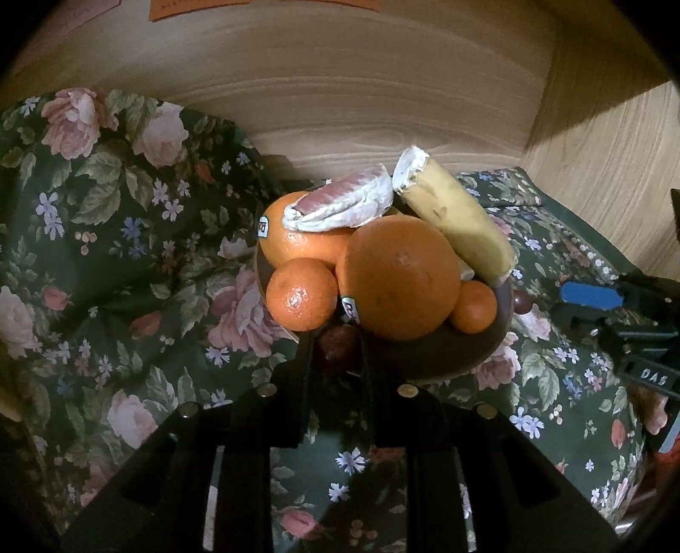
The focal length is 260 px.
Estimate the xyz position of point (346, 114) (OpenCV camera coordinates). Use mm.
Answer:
(7, -161, 228)

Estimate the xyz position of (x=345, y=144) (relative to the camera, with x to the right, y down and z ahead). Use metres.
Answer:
(0.006, -0.138, 0.254)

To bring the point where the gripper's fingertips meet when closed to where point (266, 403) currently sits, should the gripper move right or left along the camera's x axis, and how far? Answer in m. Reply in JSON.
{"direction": "left", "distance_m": 0.022}

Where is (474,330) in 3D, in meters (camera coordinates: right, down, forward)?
(0.083, 0.034, 0.142)

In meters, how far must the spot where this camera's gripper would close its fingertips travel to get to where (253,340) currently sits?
0.055

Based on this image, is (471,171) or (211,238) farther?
(471,171)

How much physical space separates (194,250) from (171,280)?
0.029m

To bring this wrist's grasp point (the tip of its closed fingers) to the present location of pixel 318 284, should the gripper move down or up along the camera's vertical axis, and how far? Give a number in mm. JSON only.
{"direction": "up", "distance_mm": 30}

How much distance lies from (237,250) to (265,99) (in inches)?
5.47

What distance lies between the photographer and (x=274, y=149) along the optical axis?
0.232 m

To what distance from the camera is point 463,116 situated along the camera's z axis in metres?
0.265

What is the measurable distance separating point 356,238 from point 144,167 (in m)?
0.135

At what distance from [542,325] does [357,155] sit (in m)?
0.252

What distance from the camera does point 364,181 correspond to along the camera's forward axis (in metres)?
0.140

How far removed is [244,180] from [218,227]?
2.03 inches

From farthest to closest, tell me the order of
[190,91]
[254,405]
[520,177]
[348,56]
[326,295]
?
[520,177]
[348,56]
[190,91]
[326,295]
[254,405]

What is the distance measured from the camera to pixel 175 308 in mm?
148

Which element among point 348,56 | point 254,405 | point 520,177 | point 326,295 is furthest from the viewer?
point 520,177

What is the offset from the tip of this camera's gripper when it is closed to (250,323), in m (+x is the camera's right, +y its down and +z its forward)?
(-0.054, -0.005, 0.022)

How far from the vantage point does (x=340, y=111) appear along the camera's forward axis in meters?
0.224

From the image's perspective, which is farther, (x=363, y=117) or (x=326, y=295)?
(x=363, y=117)

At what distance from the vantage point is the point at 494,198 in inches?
11.50

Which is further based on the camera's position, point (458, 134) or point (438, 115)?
point (458, 134)

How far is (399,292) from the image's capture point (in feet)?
0.372

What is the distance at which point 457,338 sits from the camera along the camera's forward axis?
0.147 metres

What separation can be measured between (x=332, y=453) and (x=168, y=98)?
0.284 meters

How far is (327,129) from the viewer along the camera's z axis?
0.234 m
